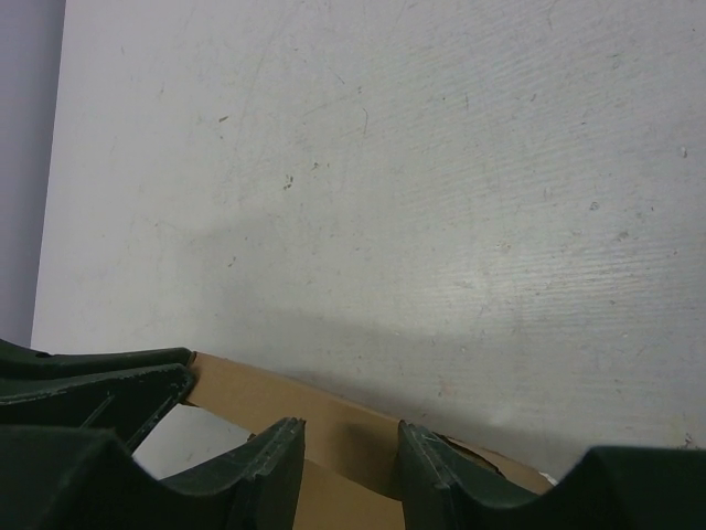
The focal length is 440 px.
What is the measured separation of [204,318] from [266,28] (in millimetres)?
242

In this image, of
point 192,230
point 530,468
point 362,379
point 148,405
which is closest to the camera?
point 530,468

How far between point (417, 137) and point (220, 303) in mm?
196

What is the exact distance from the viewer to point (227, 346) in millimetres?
327

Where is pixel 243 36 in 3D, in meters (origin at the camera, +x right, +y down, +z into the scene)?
(-0.092, -0.195, 0.370)

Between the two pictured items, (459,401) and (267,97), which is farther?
(267,97)

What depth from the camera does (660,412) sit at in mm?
166

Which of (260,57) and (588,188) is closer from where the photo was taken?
(588,188)

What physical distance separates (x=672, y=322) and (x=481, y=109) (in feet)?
0.439

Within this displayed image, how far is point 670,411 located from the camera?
165mm

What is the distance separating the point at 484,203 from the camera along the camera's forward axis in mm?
221

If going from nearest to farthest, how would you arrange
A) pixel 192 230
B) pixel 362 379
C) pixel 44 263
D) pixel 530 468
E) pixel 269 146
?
1. pixel 530 468
2. pixel 362 379
3. pixel 269 146
4. pixel 192 230
5. pixel 44 263

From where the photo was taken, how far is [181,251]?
0.382 m

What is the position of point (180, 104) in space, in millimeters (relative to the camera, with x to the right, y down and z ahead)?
(-165, -154, 417)

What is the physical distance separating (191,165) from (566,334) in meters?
0.335

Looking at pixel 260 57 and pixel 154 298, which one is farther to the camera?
pixel 154 298

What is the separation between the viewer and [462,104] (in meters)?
0.236

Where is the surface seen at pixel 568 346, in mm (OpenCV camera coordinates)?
(95, 36, 189)

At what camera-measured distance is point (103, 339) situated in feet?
1.467

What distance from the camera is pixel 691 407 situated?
0.161 m

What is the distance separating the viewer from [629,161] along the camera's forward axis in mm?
184

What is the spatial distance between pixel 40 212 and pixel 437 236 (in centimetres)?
63.8

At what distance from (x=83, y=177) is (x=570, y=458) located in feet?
1.925
